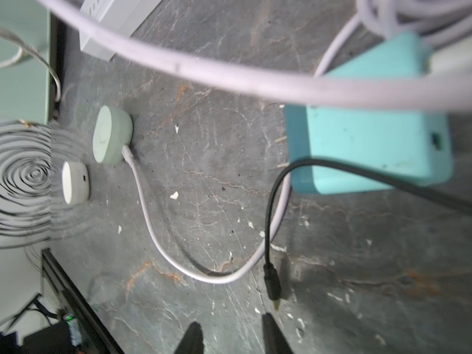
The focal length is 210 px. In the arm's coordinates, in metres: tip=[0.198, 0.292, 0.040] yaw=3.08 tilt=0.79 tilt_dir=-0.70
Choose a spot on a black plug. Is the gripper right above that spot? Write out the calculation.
Black plug: at (271, 283)
Going straight down, the gripper lands at: (266, 277)
Gap right in the image ~ 0.004 m
Gap up in the image ~ -0.003 m
Image right, in the arm's axes = (cos(yaw), sin(yaw)) = (cos(3.08), sin(3.08)) = (-0.998, 0.062)
Image up, in the arm's axes = (-sin(yaw), cos(yaw)) = (-0.062, -0.998)
Move = gap right * image right + gap up * image up = 0.004 * (-0.998, 0.062) + (-0.003) * (-0.062, -0.998) = (-0.004, 0.003) m
Goal = tip + move = (0.198, 0.292) + (-0.004, 0.003) = (0.194, 0.295) m
Length of the move = sqrt((-0.004)**2 + 0.003**2) = 0.005 m
Lined up (within 0.02 m)? 0.005 < 0.02, so yes
